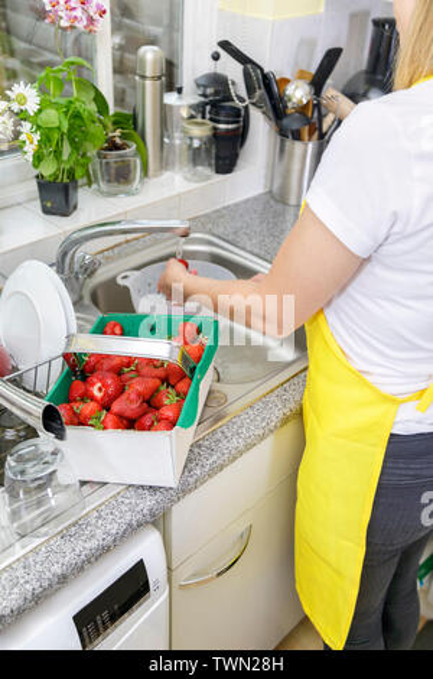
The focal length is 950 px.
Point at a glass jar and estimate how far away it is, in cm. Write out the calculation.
Pixel: (198, 150)
Endpoints: (198, 119), (198, 181)
Apparent span = 181 - 119 = 62 px
True span ≈ 13.3 cm
Distance = focal length * true span / apparent span = 950 * 13.3 / 62 = 203.8 cm
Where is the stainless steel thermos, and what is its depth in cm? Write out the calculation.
Pixel: (150, 104)
Endpoints: (149, 45), (152, 176)
Apparent span = sqrt((152 - 149)^2 + (176 - 45)^2) = 131 px
True span ≈ 26.6 cm
Distance = focal length * true span / apparent span = 950 * 26.6 / 131 = 192.9 cm
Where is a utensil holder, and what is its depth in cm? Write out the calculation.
Pixel: (295, 168)
Endpoints: (283, 201), (303, 142)
Apparent span = sqrt((303 - 283)^2 + (201 - 142)^2) = 62 px
True span ≈ 13.8 cm
Distance = focal length * true span / apparent span = 950 * 13.8 / 62 = 211.5 cm
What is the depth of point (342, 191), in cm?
124.5
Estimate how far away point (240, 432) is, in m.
1.525
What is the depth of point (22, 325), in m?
1.530
